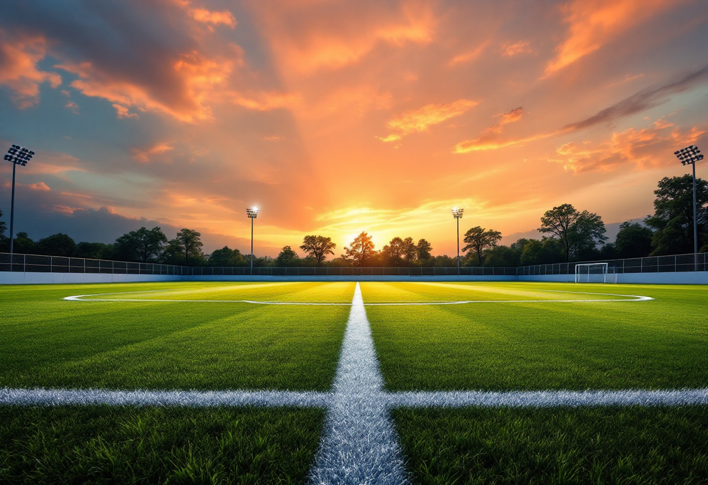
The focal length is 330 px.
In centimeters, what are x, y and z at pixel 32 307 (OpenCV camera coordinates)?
(-644, 130, 656)

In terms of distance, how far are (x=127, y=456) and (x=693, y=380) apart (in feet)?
10.0

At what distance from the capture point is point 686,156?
29.9 metres

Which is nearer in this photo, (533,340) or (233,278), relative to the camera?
(533,340)

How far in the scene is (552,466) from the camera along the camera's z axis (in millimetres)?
1147

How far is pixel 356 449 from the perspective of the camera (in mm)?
1278

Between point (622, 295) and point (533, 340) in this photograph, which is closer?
point (533, 340)

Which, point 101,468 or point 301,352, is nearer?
point 101,468

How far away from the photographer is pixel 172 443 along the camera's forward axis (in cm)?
131

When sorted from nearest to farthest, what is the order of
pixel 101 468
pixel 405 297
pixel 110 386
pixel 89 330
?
pixel 101 468, pixel 110 386, pixel 89 330, pixel 405 297

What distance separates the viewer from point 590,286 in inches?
786

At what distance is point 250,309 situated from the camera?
19.9ft

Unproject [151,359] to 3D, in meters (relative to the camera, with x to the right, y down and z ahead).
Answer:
(-1.59, 0.92, 2.57)

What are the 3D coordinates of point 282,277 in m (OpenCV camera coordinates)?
(-9.84, 4.74, 44.75)

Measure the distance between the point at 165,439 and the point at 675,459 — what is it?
1.94 meters

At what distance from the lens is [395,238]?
7750 centimetres

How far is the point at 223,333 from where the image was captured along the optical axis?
3613 mm

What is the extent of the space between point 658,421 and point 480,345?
1.59 metres

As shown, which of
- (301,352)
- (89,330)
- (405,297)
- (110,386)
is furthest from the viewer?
(405,297)

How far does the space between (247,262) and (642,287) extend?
68488mm

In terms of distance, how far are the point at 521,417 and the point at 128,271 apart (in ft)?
135

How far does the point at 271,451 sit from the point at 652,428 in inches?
63.4

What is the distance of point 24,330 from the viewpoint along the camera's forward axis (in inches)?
151
